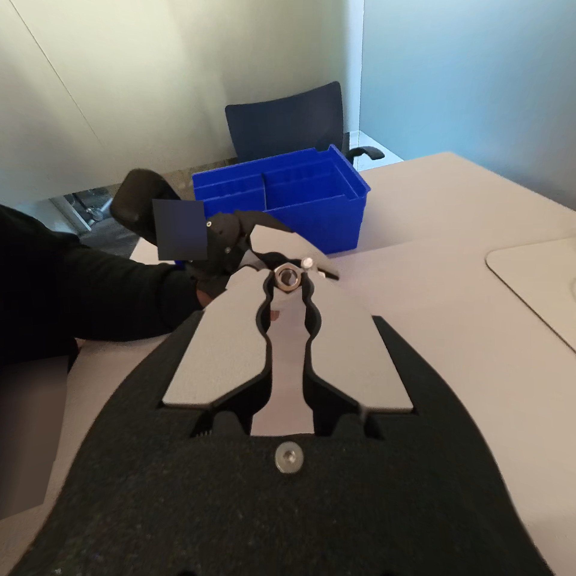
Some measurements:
Find the real distance, not the image one, between the dark chair near 283,124 and the pale table near 436,296.
(1) 676 mm
(2) 981 mm
2
Which of the two, the silver hex nut near 287,277 or the spot at 87,0, is further from the camera?
(1) the silver hex nut near 287,277
(2) the spot at 87,0
2
quick q: the pale table near 436,296 farther from cam than the dark chair near 283,124?
(1) No
(2) Yes
1
Pick the farther one: the spot at 469,49 or the spot at 409,304.
(1) the spot at 409,304
(2) the spot at 469,49
2
Which lies at the greater depth: the spot at 406,338 or the spot at 505,163?
(1) the spot at 505,163
(2) the spot at 406,338
1
